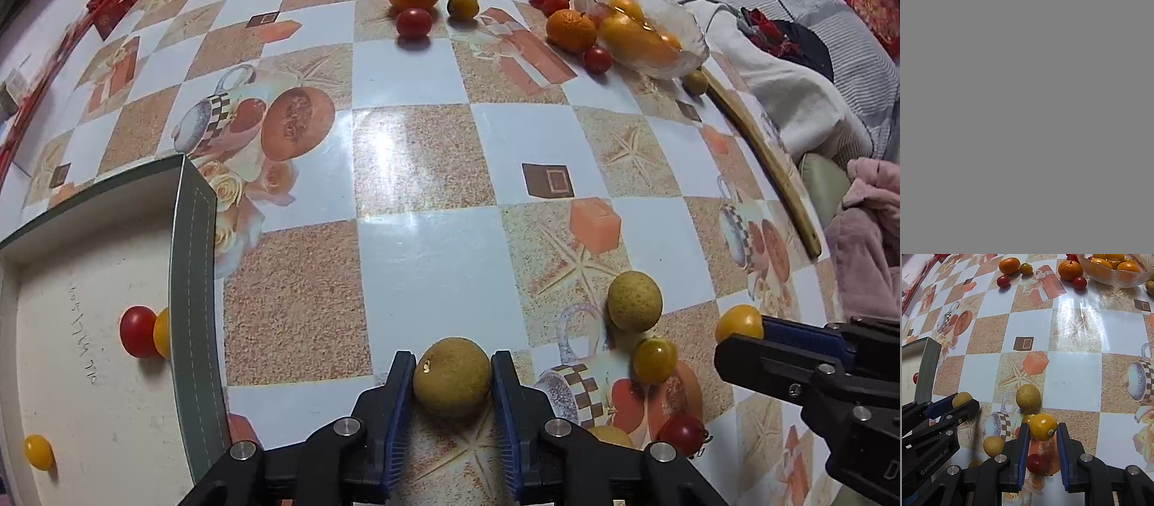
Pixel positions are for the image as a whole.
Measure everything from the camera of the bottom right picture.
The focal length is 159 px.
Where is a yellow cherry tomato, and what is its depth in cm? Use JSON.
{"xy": [1043, 427], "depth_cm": 11.2}
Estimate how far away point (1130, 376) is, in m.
0.154
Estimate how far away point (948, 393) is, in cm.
21.0
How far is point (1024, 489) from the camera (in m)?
0.157
